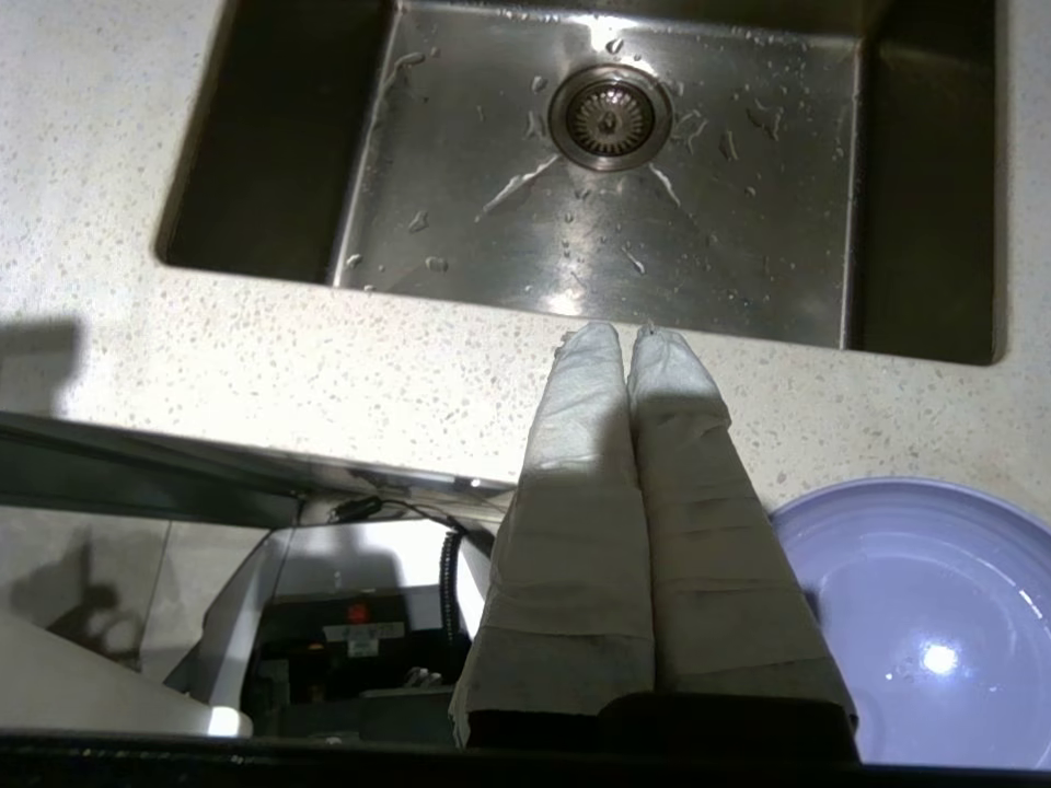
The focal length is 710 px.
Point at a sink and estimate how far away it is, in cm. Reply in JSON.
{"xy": [608, 164], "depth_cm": 68.9}
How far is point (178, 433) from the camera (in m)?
0.40
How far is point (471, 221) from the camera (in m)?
0.68
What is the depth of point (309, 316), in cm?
41.5
